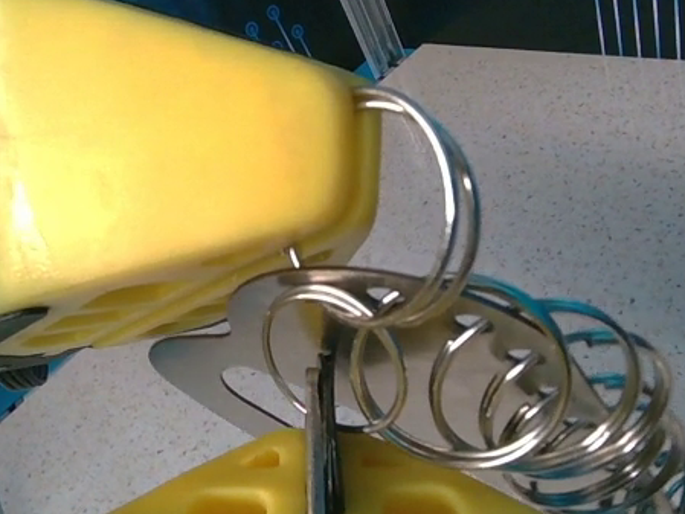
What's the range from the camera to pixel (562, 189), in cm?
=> 50.4 cm.
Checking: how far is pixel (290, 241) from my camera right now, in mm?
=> 61 mm.
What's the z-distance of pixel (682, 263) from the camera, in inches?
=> 16.2 in.
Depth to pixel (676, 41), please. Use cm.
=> 55.0 cm.
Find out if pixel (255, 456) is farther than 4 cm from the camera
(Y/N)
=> Y.
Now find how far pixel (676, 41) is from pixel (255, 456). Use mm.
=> 608 mm.
